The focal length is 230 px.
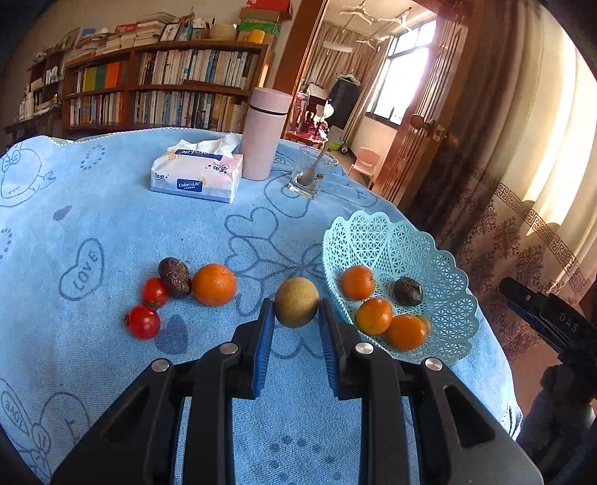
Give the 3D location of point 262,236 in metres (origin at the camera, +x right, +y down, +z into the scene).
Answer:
(-0.041, -0.011, 0.277)

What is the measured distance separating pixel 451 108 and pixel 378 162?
93.04 inches

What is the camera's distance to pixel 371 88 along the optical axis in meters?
3.431

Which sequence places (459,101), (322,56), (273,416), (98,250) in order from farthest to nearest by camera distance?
1. (322,56)
2. (459,101)
3. (98,250)
4. (273,416)

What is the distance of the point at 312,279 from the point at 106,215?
0.272 meters

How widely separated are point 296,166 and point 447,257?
27.9 cm

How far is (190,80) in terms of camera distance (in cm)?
89.6

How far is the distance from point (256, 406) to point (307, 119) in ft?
10.492

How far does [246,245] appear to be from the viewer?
0.854 feet

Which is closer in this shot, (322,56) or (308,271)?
(308,271)

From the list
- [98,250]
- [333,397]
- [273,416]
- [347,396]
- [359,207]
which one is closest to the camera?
[347,396]

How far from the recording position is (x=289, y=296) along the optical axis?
0.115 m

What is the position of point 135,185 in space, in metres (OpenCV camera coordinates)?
(-0.239, -0.090, 0.273)

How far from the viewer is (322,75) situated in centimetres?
384.0

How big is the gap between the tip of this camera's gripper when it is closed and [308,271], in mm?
130

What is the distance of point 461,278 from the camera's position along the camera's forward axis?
0.817 ft

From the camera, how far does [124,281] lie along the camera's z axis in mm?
174

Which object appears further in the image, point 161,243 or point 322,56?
point 322,56

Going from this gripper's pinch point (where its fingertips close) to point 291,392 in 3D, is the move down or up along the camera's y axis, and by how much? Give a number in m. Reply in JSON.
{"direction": "down", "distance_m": 0.081}

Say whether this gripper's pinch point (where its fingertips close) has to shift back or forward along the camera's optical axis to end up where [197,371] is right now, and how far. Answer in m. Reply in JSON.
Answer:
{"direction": "back", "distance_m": 0.068}

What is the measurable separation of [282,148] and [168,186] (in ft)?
0.973

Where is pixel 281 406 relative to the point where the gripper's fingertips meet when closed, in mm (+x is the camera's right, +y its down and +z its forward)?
(-10, 87, 13)

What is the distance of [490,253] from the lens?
0.617m

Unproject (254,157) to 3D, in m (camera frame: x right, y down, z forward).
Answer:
(-0.069, -0.147, 0.359)

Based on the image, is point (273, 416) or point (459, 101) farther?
point (459, 101)

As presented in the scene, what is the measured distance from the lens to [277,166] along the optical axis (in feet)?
1.446
